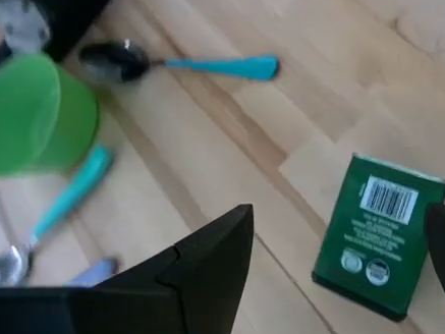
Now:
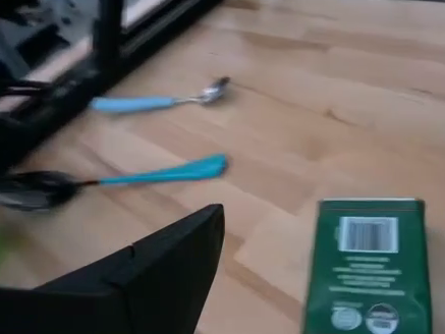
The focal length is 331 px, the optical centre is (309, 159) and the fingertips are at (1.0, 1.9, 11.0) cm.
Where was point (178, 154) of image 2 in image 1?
[234, 43]
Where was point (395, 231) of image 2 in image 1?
[412, 205]
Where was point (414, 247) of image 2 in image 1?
[420, 226]
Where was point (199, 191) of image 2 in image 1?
[254, 94]
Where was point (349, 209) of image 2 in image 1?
[379, 171]
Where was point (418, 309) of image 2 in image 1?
[407, 274]
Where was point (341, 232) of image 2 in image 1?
[365, 190]
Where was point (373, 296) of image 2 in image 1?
[376, 253]
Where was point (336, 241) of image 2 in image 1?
[359, 197]
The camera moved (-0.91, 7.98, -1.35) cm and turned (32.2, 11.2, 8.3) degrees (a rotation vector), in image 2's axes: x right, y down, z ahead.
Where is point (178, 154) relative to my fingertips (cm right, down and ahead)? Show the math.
In image 1: (234, 43)
Lens distortion: small
With the camera's turn undone = (234, 43) rotated by (-32.2, -11.2, -8.3) degrees = (160, 251)
Parallax in y = 251 - 154 = 97 px
Pixels from centre = 251 - 159 = 92 px
Depth = (focal length · move down - pixels from centre · move ahead) / parallax = (331 · 7.98 - 92 · (-1.35)) / 97 = (2641.38 - (-124.2)) / 97 = 2765.58 / 97 = 28.5 cm
Right of the camera = (x - centre x) · depth / focal length = (178 - 309) · 28.5 / 331 = -11.3 cm
Down from the camera = (y - centre y) · depth / focal length = (154 - 159) · 28.5 / 331 = -0.4 cm
From the fingertips = (right, down, depth) - fingertips = (-11.3, -0.4, 28.5) - (1.0, 1.9, 11.0) = (-12.3, -2.3, 17.5) cm
Between the fingers? no
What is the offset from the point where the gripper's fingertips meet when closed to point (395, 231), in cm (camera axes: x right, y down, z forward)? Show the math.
In image 1: (412, 205)
Lens distortion: small
With the camera's turn undone = (412, 205) rotated by (-32.2, -11.2, -8.3) degrees = (383, 412)
Parallax in y = 412 - 231 = 181 px
Pixels from centre = 412 - 159 = 253 px
Depth = (focal length · move down - pixels from centre · move ahead) / parallax = (331 · 7.98 - 253 · (-1.35)) / 181 = (2641.38 - (-341.55)) / 181 = 2982.93 / 181 = 16.5 cm
Right of the camera = (x - centre x) · depth / focal length = (395 - 309) · 16.5 / 331 = 4.3 cm
Down from the camera = (y - centre y) · depth / focal length = (231 - 159) · 16.5 / 331 = 3.6 cm
From the fingertips = (right, down, depth) - fingertips = (4.3, 3.6, 16.5) - (1.0, 1.9, 11.0) = (3.3, 1.7, 5.5) cm
Between the fingers? no
